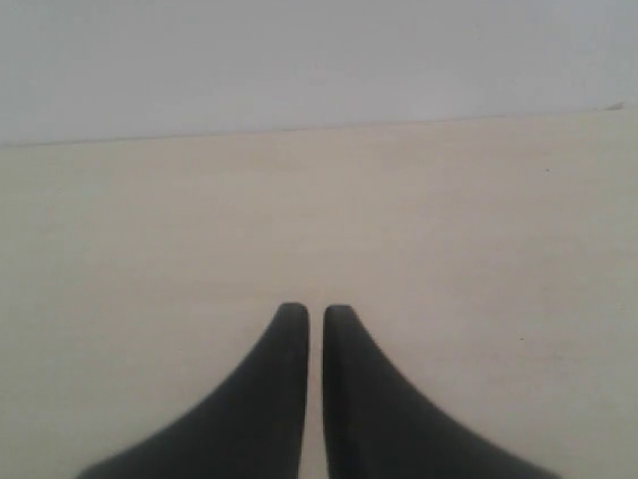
Can you see whether the point at (254, 374) or the point at (610, 357) is farther from the camera? Answer in a sentence.
=> It's the point at (610, 357).
The point at (625, 73) is how far from the camera? Report lengths in mm. Tell me briefly.
=> 576 mm or so.
dist the point at (610, 357) to the point at (254, 374)? Report lengths in mm. Tell me briefly.
=> About 338 mm apart.
Depth estimate for the point at (212, 197), please. Report lengths in mm. Tell me briefly.
=> Maybe 531 mm.
Which is the far one, the point at (551, 285) or the point at (26, 38)? Answer in a sentence.
=> The point at (26, 38) sits farther back.
Depth estimate for the point at (349, 447), please. Report lengths in mm. Answer in a sentence.
=> I'd estimate 66 mm.
So how far is the point at (551, 285) from the point at (26, 38)? Report lengths in mm. Tell me briefly.
=> About 528 mm.
